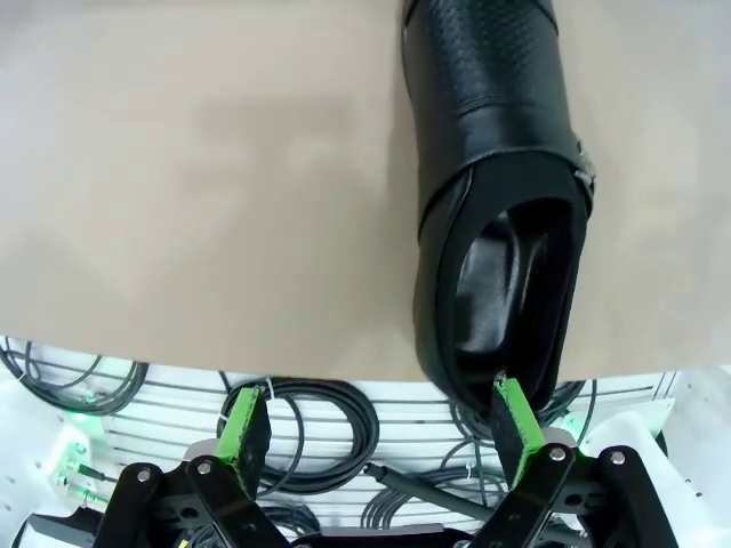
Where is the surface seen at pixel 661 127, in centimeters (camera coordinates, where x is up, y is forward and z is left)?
(12.0, 22.9, -21.0)

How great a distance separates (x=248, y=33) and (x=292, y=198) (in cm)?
9.7

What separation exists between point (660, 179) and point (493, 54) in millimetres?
190

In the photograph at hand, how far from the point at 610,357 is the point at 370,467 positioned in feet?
0.99

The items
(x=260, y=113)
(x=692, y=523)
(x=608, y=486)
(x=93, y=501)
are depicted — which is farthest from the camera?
(x=93, y=501)

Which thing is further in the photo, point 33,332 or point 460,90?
point 33,332

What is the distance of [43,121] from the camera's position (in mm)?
177

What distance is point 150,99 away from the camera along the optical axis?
18.7cm

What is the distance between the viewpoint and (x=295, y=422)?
0.44 metres

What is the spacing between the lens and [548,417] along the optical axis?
471 mm

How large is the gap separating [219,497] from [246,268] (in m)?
0.17

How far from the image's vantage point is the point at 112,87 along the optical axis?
180mm

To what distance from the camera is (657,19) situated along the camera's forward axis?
19.7 centimetres

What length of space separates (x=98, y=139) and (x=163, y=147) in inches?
1.74

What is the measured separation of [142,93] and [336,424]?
15.08 inches

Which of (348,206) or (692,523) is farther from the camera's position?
(692,523)

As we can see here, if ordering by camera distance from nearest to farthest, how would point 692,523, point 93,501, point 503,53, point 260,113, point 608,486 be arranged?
1. point 608,486
2. point 503,53
3. point 260,113
4. point 692,523
5. point 93,501

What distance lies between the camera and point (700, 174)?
0.25 metres

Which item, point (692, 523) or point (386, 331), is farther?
point (692, 523)

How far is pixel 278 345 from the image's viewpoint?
0.25 meters

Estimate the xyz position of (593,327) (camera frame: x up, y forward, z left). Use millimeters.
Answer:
(-27, 281, -168)

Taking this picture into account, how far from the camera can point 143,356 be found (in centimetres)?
24.3

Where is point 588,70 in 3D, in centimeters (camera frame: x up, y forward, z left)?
(14.1, 21.0, -13.8)
